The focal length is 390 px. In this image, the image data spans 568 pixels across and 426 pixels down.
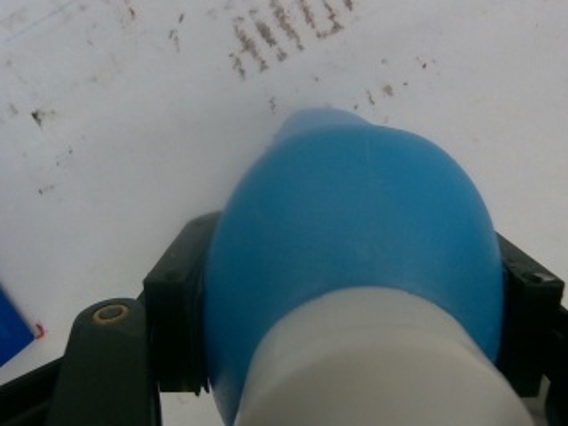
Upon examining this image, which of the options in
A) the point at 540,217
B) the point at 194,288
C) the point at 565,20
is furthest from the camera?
the point at 540,217

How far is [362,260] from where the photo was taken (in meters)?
0.069

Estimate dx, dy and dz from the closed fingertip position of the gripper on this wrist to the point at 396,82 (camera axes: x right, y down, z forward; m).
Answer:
(0.049, -0.079, 0.095)

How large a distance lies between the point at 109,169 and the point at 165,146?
0.120 feet

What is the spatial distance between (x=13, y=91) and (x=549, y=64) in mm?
294

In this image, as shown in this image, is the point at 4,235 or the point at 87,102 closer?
the point at 87,102

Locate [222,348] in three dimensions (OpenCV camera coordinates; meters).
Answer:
(-0.012, 0.027, 0.077)

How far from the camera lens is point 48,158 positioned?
22.4 cm

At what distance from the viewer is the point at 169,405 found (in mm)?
263

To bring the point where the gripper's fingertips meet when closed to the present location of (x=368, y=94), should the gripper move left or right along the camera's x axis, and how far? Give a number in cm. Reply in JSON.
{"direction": "right", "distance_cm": 3.4}

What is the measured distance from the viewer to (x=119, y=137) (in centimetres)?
22.0

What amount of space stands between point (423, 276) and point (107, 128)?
20.3 centimetres

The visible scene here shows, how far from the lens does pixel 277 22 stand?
20.3 cm

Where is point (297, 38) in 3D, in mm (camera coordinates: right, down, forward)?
(7, -93, 204)

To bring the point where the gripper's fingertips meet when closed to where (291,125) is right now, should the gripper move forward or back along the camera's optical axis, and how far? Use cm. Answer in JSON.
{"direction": "forward", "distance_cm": 9.5}

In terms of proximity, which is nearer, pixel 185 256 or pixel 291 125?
pixel 185 256

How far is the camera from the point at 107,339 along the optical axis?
0.063m

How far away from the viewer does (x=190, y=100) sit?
21.4cm

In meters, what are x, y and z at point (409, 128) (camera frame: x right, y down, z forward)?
(0.070, -0.047, 0.214)

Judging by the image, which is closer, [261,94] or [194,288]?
[194,288]

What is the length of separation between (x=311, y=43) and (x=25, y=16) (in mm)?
152

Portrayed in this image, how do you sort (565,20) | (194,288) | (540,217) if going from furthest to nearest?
(540,217), (565,20), (194,288)

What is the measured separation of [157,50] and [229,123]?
5.4cm

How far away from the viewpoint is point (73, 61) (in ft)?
0.691

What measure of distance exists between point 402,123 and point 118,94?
0.519 feet

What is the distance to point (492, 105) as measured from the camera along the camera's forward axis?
20.9 cm

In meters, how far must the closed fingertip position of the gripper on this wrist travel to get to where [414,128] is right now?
0.130
